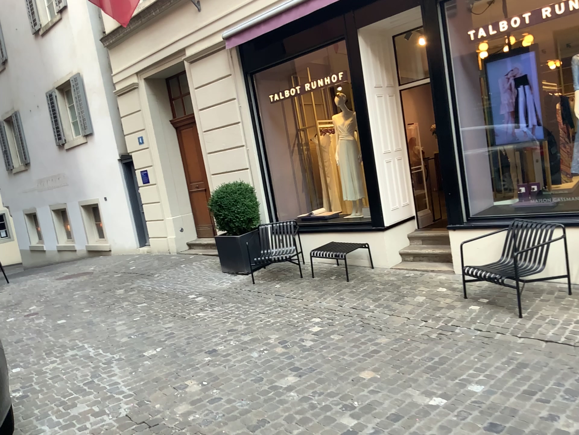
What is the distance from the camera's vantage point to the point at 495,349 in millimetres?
3826

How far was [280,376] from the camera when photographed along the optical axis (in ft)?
12.1

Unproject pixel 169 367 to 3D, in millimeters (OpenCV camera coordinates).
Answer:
(-984, 1277, 4113)

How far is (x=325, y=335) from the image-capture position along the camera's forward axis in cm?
450

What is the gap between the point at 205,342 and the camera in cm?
466

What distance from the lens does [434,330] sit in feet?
14.2

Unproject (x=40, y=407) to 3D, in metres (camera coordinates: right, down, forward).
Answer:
(-1.79, 1.39, 3.52)

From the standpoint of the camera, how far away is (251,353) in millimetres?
4227

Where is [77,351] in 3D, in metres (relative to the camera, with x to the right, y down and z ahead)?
(-2.07, 1.33, 4.79)

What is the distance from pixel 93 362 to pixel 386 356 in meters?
2.65

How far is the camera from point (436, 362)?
12.0 feet

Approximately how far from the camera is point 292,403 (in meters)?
3.23

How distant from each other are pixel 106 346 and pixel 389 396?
3.00 m

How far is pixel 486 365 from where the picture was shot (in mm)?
3555
